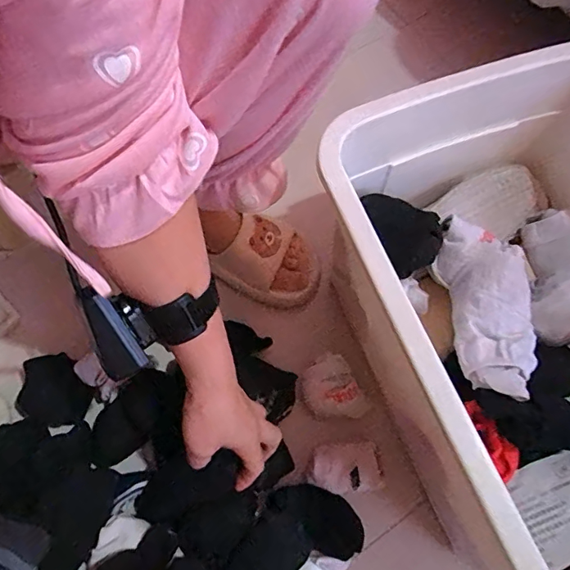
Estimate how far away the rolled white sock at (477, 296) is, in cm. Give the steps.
Endpoints: (474, 224), (496, 392)
Actual size ≈ 16.8 cm
Size in the image = √((496 - 474)² + (392 - 224)²) = 169 px
Focal length ≈ 470 px
Distance = focal length · actual size / size in the image = 470 · 16.8 / 169 = 46.7 cm
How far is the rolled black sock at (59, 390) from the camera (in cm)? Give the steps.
Endpoints: (17, 396), (94, 396)
Actual size ≈ 9.1 cm
Size in the image = 94 - 17 = 77 px
Distance = focal length · actual size / size in the image = 470 · 9.1 / 77 = 55.5 cm
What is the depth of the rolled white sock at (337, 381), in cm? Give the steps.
Endpoints: (319, 356), (355, 419)
Actual size ≈ 8.4 cm
Size in the image = √((355 - 319)² + (419 - 356)²) = 73 px
Distance = focal length · actual size / size in the image = 470 · 8.4 / 73 = 54.1 cm
